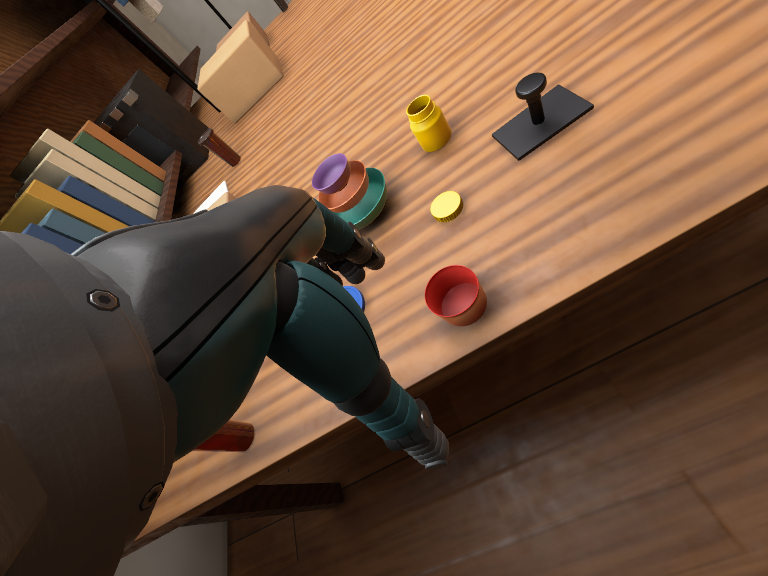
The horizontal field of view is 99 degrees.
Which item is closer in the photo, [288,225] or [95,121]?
[288,225]

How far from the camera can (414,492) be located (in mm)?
1153

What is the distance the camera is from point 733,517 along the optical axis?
2.500ft

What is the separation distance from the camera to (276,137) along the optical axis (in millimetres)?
1144

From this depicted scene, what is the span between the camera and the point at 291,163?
3.271 feet

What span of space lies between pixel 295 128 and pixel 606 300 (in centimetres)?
116.8

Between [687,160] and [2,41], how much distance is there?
2.289m

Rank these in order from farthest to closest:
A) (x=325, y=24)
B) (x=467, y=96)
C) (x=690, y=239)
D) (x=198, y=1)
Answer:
1. (x=198, y=1)
2. (x=325, y=24)
3. (x=467, y=96)
4. (x=690, y=239)

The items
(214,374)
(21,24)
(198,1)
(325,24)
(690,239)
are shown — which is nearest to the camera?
(214,374)

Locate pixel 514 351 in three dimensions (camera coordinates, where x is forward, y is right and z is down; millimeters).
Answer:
(1174, 463, 225)

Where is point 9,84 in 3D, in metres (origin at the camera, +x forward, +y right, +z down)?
(0.895, -1.012, -0.550)

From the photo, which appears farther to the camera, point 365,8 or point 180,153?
point 180,153

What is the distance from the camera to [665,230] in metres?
0.392

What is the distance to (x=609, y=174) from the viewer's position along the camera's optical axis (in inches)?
18.00

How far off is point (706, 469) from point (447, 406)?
2.264 ft

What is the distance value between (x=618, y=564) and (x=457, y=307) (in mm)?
880

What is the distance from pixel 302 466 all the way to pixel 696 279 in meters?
1.582

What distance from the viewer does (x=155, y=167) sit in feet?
4.149

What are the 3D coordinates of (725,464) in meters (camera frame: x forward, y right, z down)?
(0.802, 0.827, 0.428)

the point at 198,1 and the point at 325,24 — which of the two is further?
the point at 198,1

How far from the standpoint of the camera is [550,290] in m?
0.434

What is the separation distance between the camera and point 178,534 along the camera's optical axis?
53.15 inches

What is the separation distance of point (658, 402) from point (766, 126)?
0.797 m
